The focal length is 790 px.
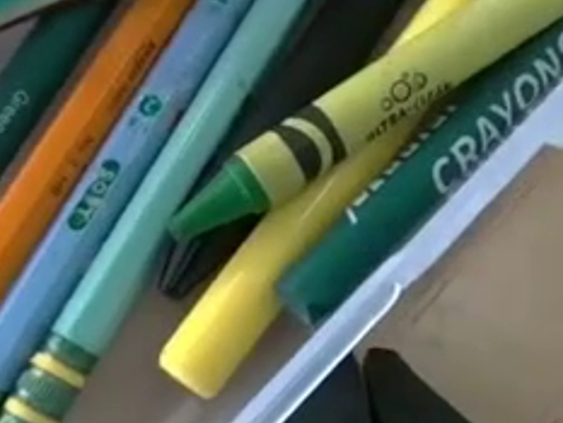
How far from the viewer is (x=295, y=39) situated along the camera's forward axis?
0.375 ft

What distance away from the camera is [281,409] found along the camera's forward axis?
0.103 meters

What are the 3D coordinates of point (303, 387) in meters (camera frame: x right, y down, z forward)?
(0.003, 0.023, 0.103)

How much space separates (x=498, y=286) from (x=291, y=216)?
3.2 centimetres

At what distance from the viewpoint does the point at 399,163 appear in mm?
109

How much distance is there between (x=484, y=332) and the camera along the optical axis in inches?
4.28

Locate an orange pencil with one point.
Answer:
(44, 143)

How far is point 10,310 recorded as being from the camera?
0.334 feet

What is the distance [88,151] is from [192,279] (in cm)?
2.3

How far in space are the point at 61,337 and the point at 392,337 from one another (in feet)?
0.147

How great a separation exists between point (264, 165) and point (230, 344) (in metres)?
0.023

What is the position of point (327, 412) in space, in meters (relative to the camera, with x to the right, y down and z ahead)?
(0.005, 0.022, 0.083)

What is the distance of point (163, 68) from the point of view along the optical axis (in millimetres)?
109

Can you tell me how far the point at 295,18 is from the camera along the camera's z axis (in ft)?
0.372

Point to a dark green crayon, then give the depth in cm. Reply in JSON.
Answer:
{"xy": [431, 170], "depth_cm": 10.7}

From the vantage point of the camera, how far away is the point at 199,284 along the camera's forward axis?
0.109 m
